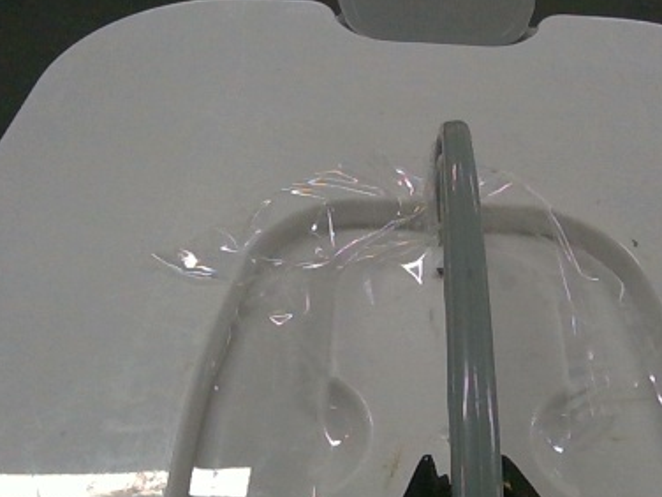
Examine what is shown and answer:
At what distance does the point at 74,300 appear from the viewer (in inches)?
6.04

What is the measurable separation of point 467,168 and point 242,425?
63 mm

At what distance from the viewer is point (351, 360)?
0.468 ft

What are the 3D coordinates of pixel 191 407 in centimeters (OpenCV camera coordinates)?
(-2.6, 3.0, 13.4)

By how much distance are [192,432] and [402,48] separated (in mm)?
137

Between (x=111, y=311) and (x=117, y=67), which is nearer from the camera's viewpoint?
(x=111, y=311)

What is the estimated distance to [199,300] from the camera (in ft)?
0.50

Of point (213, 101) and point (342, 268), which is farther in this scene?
point (213, 101)

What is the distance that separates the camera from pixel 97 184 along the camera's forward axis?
0.588ft

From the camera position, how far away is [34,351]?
14.4 centimetres

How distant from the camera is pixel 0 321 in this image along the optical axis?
0.15m

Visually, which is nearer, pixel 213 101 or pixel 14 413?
pixel 14 413

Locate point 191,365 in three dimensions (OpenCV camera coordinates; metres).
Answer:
(-0.027, 0.023, 0.141)

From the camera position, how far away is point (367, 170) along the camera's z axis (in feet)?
0.59

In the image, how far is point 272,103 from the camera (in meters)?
0.20

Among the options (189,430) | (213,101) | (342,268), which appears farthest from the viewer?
(213,101)

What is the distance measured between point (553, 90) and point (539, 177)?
3.8cm

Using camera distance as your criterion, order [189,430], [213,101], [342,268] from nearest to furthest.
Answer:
[189,430] → [342,268] → [213,101]

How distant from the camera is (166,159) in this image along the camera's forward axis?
18.6 cm

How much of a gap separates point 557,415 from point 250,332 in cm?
6.4

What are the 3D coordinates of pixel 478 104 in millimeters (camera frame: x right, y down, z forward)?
(40, -39, 199)

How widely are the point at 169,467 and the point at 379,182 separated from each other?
0.280 ft

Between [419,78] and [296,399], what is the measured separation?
0.11 m
